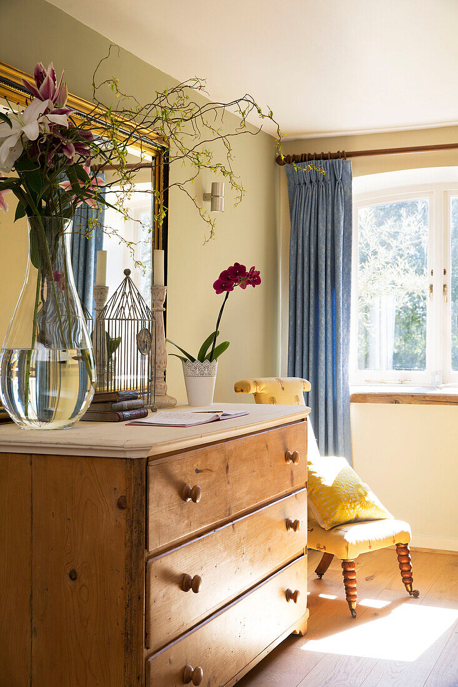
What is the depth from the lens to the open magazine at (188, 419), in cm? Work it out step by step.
Edge pixels: (127, 424), (248, 412)
Real size across the view ≈ 35.3 cm
Size in pixels = √((248 − 127)² + (424 − 412)²) = 122 px
Focal length ≈ 670 px
Distance = focal length × real size / size in pixels = 670 × 35.3 / 122 = 193.9 cm
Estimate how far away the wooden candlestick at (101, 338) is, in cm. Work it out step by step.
Edge pixels: (100, 285), (98, 391)
Real size across the view ≈ 35.3 cm
Size in pixels = √((100 − 98)² + (391 − 285)²) = 106 px
Distance = focal length × real size / size in pixels = 670 × 35.3 / 106 = 223.1 cm
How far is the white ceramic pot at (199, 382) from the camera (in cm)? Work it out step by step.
Edge pixels: (197, 360), (197, 406)
Real size across the view ≈ 17.4 cm
Size in pixels = 406 − 360 = 46 px
Distance = focal length × real size / size in pixels = 670 × 17.4 / 46 = 253.4 cm
